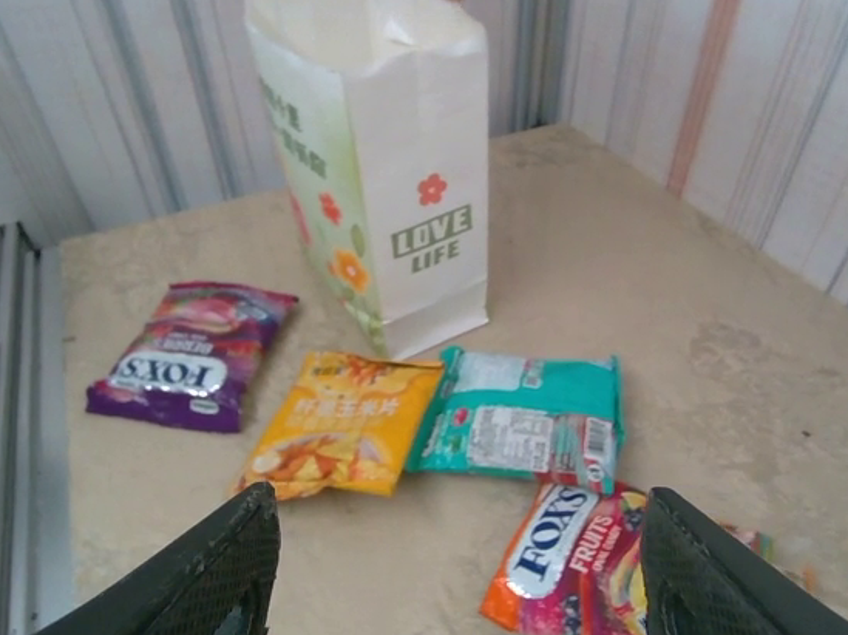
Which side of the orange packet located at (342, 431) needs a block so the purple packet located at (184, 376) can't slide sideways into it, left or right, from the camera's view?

Left.

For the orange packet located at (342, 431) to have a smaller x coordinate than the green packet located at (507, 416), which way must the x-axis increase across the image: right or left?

Right.

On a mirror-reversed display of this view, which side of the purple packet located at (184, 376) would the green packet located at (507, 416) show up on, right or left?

Left.

